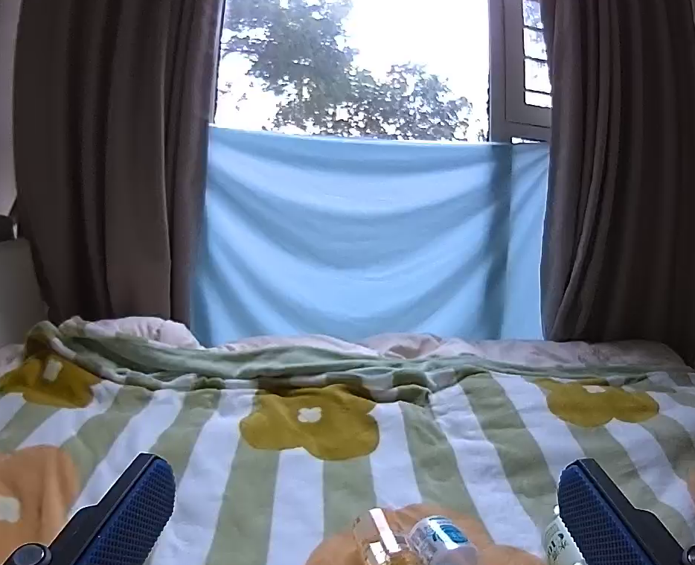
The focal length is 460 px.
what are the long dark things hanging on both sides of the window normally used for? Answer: blocking light and giving privacy
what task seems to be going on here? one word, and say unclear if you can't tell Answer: unclear
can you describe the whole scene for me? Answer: two blue and black gripper jaws reach in over a soft surface covered by a striped, flower-patterned blanket, with a few small containers near the bottom. behind it is a window with dark curtains on both sides and a light blue cloth hung across the lower part. trees and bright sky show through the top of the window.
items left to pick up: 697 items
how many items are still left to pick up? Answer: there are 697 items left to pick up.
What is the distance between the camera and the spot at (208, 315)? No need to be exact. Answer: about 126 centimeters
